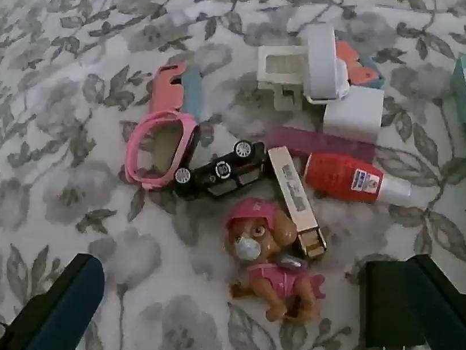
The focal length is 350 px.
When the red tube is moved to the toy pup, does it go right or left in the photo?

left

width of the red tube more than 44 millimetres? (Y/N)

N

